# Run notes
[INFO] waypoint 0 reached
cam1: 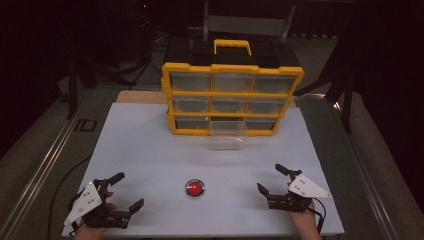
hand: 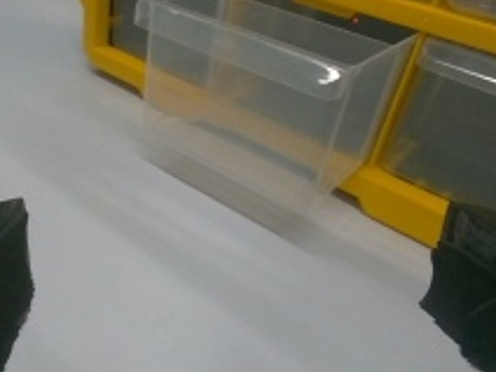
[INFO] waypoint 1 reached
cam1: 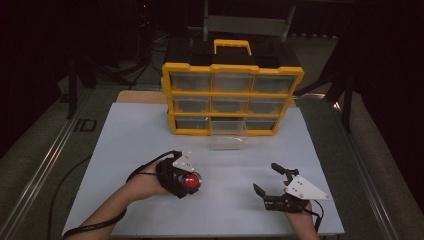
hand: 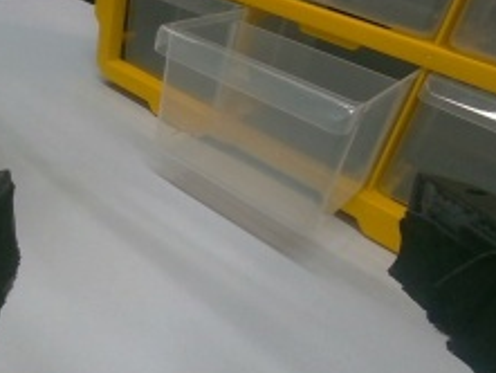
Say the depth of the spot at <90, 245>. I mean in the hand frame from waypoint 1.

Approximately 25.5cm.

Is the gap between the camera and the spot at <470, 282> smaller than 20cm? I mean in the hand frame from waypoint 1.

Yes.

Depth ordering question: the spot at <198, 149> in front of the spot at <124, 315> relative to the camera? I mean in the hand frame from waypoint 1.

No.

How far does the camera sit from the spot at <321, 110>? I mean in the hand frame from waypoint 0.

Approximately 23.4cm.

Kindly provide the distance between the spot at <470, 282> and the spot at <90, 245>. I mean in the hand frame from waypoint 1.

Approximately 20.9cm.

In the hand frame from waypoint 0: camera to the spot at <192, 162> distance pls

Approximately 30.2cm.

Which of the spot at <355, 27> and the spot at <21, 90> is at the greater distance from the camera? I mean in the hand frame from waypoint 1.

The spot at <21, 90>.

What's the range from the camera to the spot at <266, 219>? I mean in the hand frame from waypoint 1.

Approximately 29.2cm.

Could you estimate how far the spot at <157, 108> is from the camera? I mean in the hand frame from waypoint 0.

Approximately 28.8cm.

